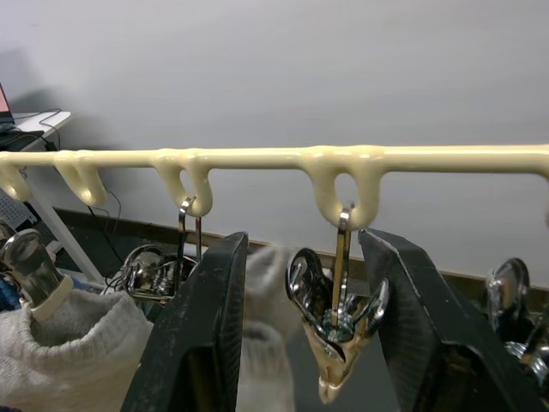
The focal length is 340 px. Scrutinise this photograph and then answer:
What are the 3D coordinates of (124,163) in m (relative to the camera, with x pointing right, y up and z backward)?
(-0.056, 0.016, -0.125)

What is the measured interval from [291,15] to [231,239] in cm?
71.0

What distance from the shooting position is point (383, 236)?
0.301 ft

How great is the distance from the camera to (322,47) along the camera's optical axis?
695mm

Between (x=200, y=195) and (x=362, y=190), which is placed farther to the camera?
(x=200, y=195)

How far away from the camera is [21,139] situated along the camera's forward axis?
860mm

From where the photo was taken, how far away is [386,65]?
67.4 centimetres

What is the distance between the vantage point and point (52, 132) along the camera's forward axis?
0.886m

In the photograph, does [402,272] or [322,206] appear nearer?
[402,272]

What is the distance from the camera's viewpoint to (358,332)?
81mm

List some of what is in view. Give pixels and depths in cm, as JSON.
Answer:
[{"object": "metal clip", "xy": [334, 330], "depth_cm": 9.1}]

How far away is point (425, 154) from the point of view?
0.085 meters

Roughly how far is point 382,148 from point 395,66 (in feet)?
2.218

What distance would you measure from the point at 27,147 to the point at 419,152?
101.5 cm

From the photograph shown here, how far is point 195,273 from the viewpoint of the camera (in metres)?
0.076

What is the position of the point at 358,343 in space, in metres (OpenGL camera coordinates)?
(0.022, -0.036, -0.087)

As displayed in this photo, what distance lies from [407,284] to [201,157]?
0.073 m
